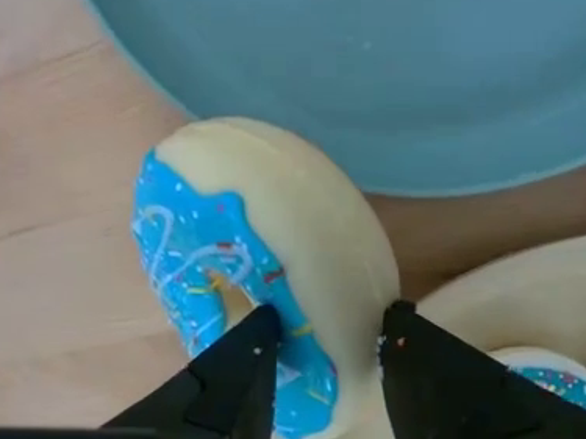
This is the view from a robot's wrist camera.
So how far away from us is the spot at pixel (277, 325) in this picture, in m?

0.094 m from the camera.

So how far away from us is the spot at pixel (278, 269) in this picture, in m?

0.094 m from the camera.

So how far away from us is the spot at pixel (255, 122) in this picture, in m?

0.108 m from the camera.

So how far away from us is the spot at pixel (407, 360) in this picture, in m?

0.087 m from the camera.

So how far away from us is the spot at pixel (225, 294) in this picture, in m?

0.113 m from the camera.

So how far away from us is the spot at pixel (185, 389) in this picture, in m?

0.065 m from the camera.

